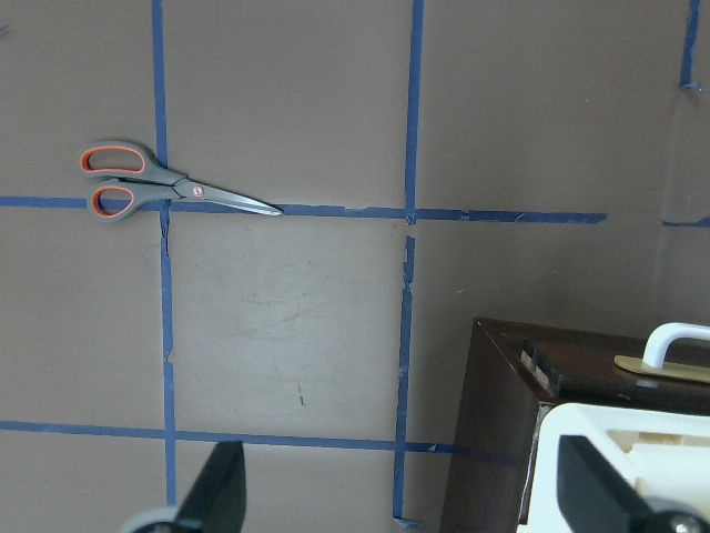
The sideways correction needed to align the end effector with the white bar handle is 19.2 cm to the right.
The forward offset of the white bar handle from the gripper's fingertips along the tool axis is 17.6 cm.
